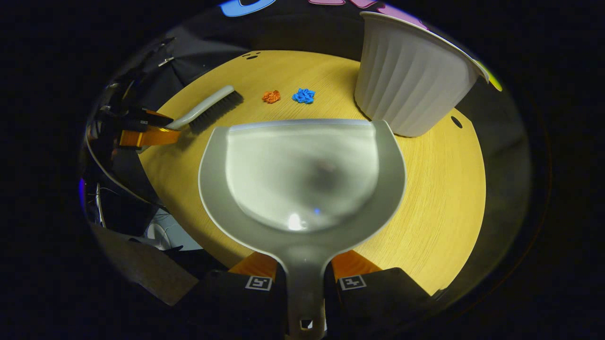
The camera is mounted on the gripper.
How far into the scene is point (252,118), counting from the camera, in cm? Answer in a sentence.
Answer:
Along the camera's viewing axis, point (252,118) is 27.3 centimeters out.
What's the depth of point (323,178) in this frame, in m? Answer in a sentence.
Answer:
The z-distance from the camera to point (323,178) is 0.153 meters.
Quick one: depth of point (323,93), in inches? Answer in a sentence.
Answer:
Point (323,93) has a depth from the camera of 11.2 inches.
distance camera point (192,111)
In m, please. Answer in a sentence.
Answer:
Seen from the camera, point (192,111) lies at a depth of 0.210 meters.
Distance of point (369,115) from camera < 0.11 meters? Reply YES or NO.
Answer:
NO
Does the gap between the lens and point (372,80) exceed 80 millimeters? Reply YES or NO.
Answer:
YES
